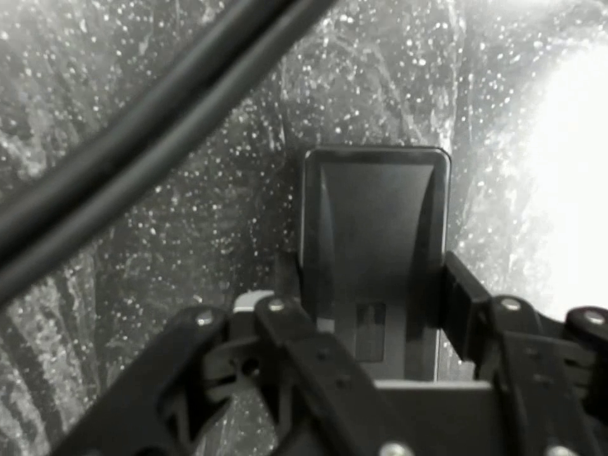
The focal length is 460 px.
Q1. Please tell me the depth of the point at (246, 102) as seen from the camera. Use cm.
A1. 17.1

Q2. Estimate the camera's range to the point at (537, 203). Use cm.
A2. 18.5

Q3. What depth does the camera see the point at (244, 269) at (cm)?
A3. 18.0

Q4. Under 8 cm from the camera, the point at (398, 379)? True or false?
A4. false

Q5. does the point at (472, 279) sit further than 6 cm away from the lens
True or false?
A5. true

